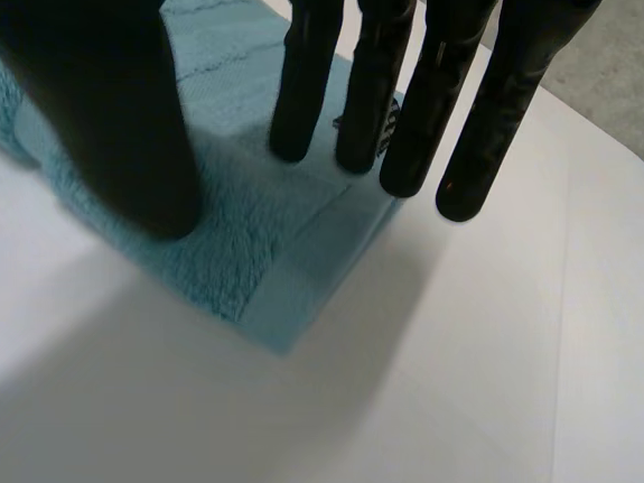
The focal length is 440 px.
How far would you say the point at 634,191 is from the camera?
1.399 feet

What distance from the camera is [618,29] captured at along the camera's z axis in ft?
1.645

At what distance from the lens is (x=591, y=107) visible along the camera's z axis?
55.0 cm

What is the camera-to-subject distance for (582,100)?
551 millimetres

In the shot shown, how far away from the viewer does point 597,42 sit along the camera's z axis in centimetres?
51.5
